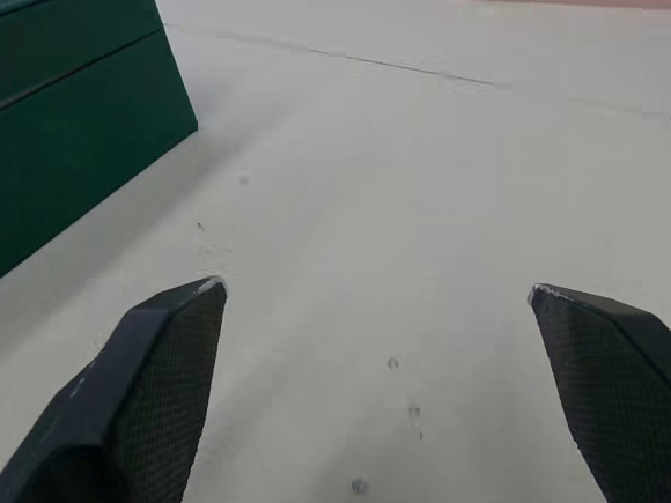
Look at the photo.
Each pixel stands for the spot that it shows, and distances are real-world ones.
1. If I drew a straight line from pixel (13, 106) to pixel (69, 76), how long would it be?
0.026 meters.
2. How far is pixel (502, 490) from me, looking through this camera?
0.105 meters.
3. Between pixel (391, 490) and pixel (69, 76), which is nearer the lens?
Pixel (391, 490).
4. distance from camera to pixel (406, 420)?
0.128 meters.
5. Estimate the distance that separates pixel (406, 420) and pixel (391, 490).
0.020 meters.
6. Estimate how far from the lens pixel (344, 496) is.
0.116 meters.
